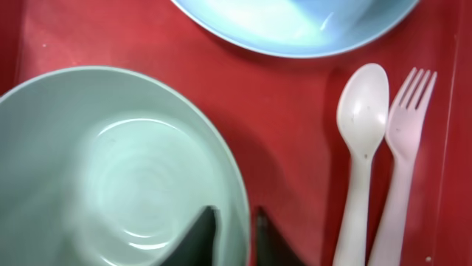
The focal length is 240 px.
the red tray at pixel (266, 97) approach depth from the gripper tips ... 73 mm
shift to point the jaws at the red tray at pixel (266, 97) ... 19 mm right, 27 mm up
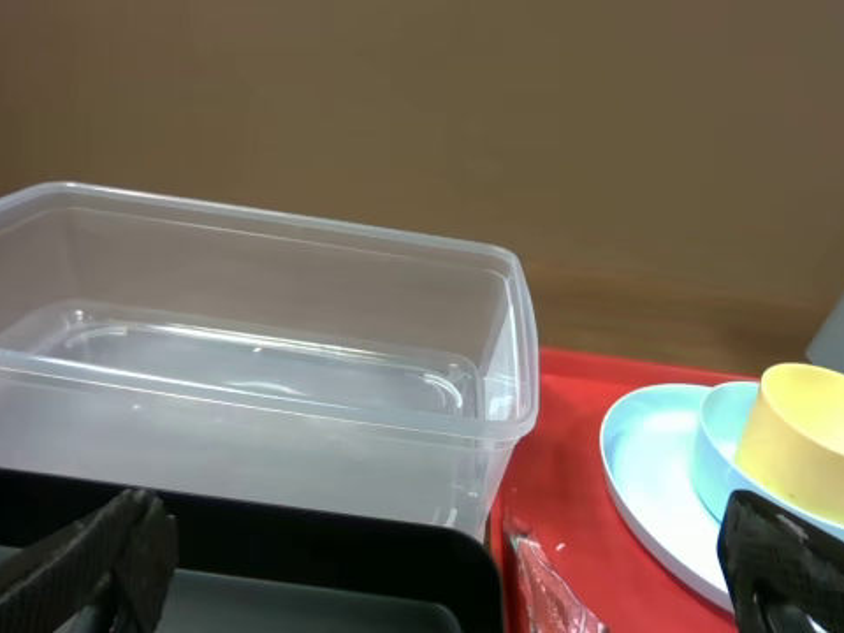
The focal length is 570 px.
the red tray at pixel (554, 494) approach depth from the gripper tips ... 182 mm
